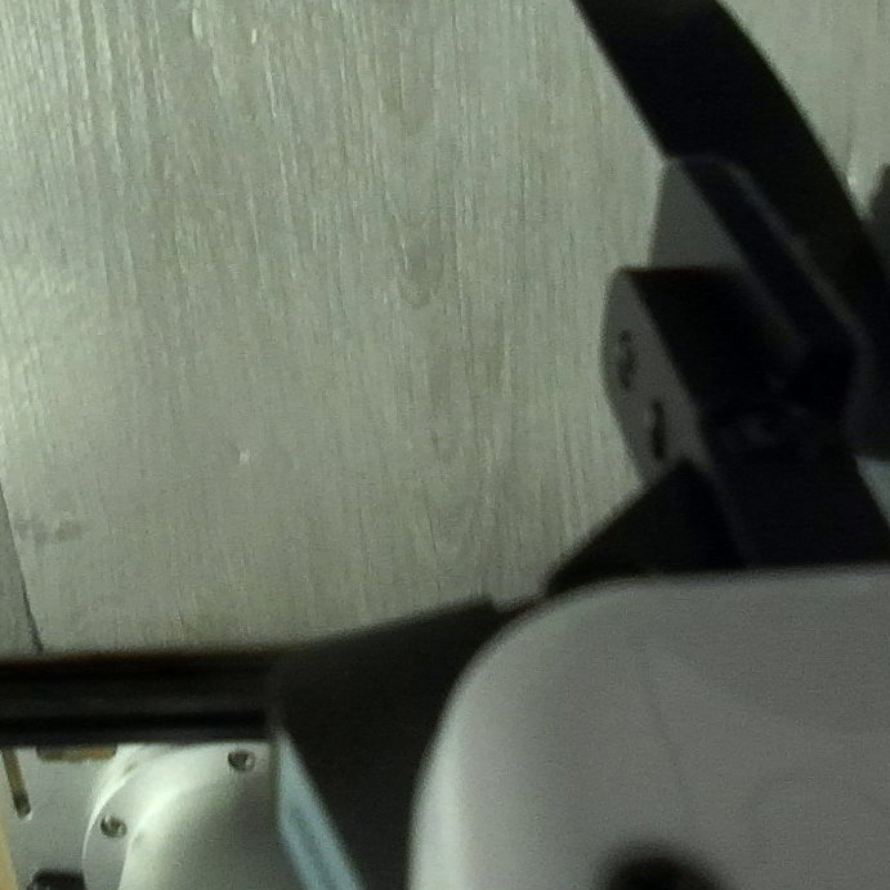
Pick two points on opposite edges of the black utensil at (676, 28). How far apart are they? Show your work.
Physical size ~ 1.6 cm
Opposite edges: (613, 70), (719, 1)
Size in the image = sqrt((719 - 613)**2 + (70 - 1)**2) = 126 px
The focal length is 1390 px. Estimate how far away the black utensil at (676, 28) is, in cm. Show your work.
Depth = focal length * physical size / size in the image = 1390 * 1.6 / 126 = 17.7 cm
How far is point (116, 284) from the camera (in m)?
0.404
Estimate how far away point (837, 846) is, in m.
0.068
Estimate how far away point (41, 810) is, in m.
0.486
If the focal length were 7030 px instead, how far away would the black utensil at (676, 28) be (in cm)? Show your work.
Depth = focal length * physical size / size in the image = 7030 * 1.6 / 126 = 89.3 cm
